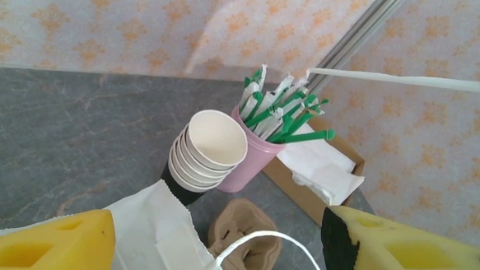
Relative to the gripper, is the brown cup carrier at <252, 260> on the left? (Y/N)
N

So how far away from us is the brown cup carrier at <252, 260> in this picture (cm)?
48.7 cm

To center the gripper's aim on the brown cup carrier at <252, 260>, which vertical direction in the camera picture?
Down

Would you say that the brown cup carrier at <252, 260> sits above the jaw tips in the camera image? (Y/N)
N

